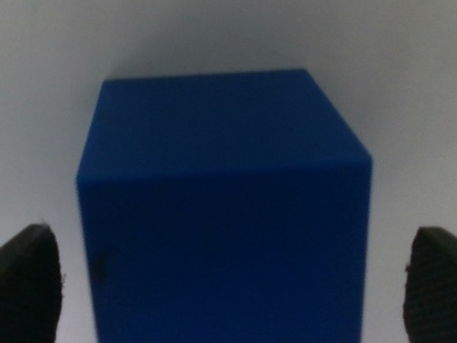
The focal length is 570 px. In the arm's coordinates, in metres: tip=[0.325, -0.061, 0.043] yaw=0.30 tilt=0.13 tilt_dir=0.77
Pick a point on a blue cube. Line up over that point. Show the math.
Blue cube: at (224, 178)
Going straight down, the gripper lands at: (231, 272)
Gap right in the picture ≈ -0.004 m
Gap up in the picture ≈ 0.028 m
Picture right, in the arm's axes = (cos(yaw), sin(yaw)) = (cos(0.30), sin(0.30)) = (0.955, 0.296)
Picture up, in the arm's axes = (-sin(yaw), cos(yaw)) = (-0.296, 0.955)
Move = gap right * picture right + gap up * picture up = -0.004 * (0.955, 0.296) + 0.028 * (-0.296, 0.955) = (-0.012, 0.026) m
New position = tip + move = (0.325, -0.061) + (-0.012, 0.026) = (0.313, -0.035) m
Length of the move = sqrt((-0.012)^2 + 0.026^2) = 0.029 m
Lined up before the move (within 0.02 m)? 0.029 >= 0.02, so no
